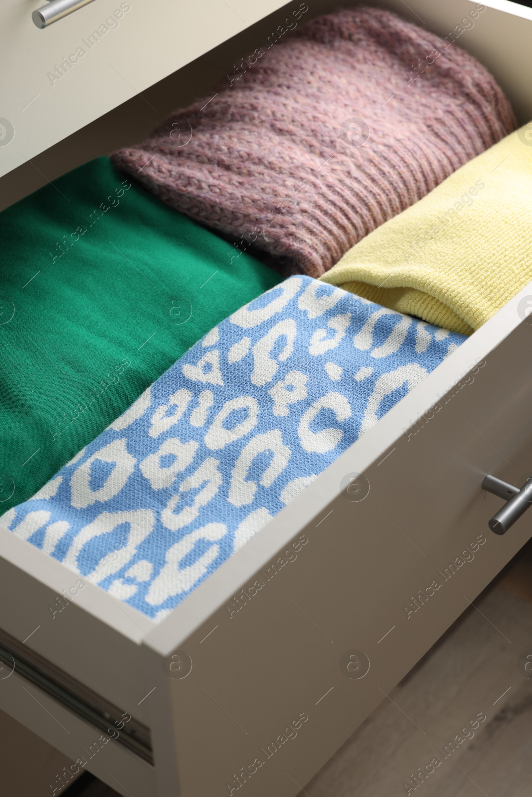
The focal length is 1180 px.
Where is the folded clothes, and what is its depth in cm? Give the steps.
Pixel: (322, 135)
Endpoints: (153, 192), (491, 80)
Apparent size = √((491 − 153)² + (192 − 80)²) = 356 px
True size ≈ 31.0 cm
Depth = focal length × true size ÷ apparent size = 1180 × 31.0 ÷ 356 = 102.8 cm
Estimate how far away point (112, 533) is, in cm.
80.7
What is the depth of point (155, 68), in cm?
94.5
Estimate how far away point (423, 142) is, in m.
1.041
